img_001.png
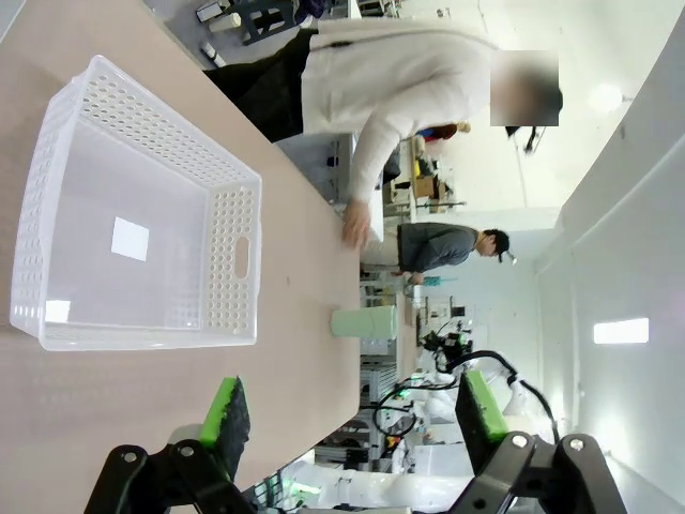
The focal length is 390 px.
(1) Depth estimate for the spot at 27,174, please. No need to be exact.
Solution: ~25 cm
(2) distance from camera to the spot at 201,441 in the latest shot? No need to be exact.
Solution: ~10 cm
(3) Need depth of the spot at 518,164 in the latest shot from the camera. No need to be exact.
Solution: ~365 cm
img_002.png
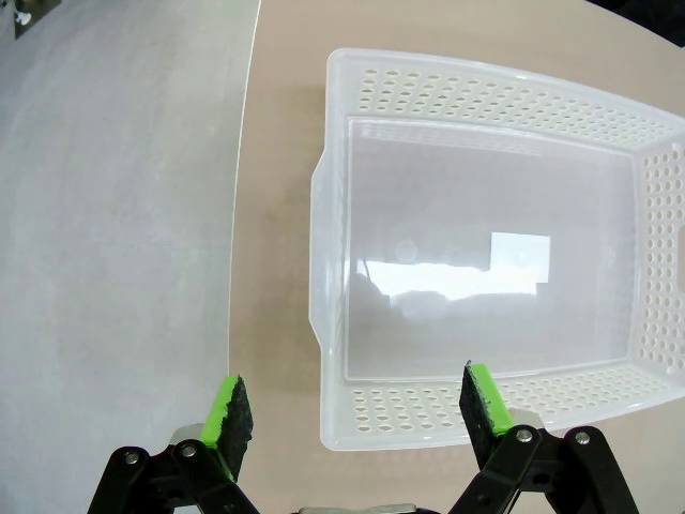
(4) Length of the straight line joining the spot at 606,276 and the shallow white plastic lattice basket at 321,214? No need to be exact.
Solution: ~27 cm
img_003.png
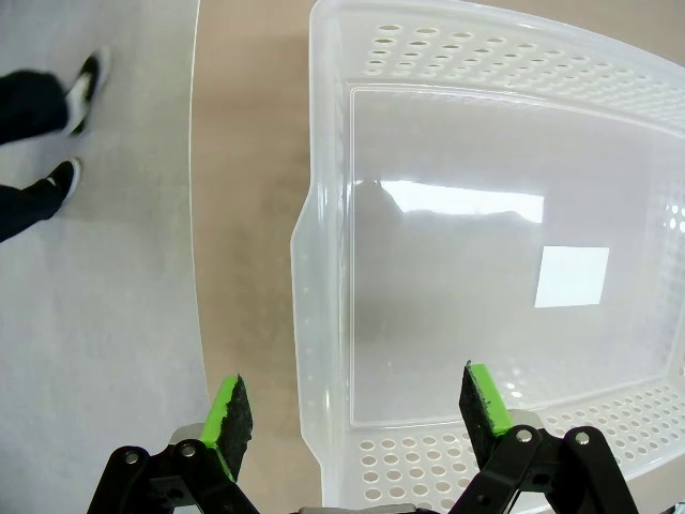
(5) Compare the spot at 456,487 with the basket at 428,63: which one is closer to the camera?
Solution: the basket at 428,63
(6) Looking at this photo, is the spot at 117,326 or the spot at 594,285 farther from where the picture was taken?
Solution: the spot at 117,326
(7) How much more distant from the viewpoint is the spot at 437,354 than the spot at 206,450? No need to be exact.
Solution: ~11 cm
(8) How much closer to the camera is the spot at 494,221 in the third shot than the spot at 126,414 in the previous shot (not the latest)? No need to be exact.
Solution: 54 cm
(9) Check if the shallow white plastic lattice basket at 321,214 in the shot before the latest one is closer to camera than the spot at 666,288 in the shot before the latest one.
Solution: yes
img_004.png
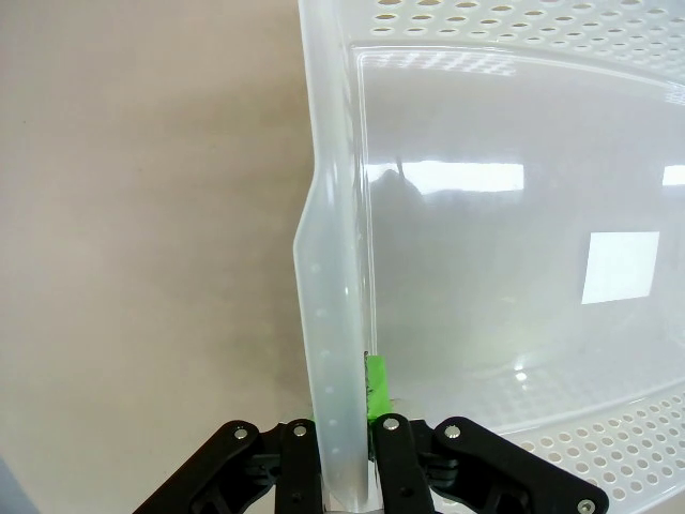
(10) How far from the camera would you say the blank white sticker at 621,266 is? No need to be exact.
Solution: ~18 cm
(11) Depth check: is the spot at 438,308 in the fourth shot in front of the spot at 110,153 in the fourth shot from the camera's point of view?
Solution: no
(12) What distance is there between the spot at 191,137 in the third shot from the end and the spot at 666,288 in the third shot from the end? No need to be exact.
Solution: ~85 cm
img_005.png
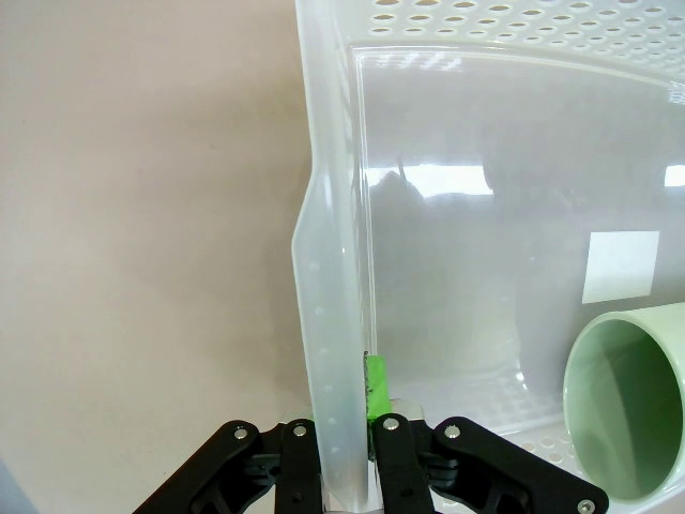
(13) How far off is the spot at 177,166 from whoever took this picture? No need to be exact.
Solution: ~15 cm
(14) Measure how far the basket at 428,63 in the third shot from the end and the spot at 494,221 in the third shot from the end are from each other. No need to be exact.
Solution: ~9 cm
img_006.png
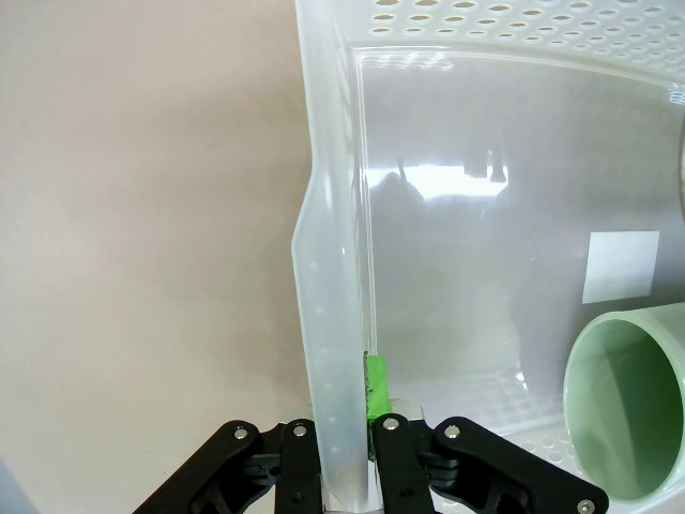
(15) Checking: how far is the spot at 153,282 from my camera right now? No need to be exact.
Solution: ~16 cm
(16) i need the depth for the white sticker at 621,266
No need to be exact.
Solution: ~17 cm
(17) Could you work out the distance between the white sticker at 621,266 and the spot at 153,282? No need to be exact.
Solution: ~24 cm
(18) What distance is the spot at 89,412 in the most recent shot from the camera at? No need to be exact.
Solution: ~18 cm
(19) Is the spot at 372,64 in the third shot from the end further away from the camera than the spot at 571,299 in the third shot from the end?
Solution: no
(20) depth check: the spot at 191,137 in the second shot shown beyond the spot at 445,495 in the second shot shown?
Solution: yes
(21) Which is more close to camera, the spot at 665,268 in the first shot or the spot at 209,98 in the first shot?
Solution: the spot at 209,98 in the first shot
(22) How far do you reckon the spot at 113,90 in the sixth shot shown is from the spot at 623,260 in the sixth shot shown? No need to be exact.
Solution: ~27 cm
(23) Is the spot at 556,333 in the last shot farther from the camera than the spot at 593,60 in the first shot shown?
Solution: no
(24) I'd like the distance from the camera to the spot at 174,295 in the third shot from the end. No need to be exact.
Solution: ~17 cm
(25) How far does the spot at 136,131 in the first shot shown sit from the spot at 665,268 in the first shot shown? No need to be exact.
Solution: ~333 cm
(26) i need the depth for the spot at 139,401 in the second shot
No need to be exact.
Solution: ~73 cm
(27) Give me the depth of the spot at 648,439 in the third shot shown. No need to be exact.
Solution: ~18 cm
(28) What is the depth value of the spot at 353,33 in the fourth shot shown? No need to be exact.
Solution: ~13 cm
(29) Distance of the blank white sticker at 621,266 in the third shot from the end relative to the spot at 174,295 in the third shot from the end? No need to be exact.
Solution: ~23 cm
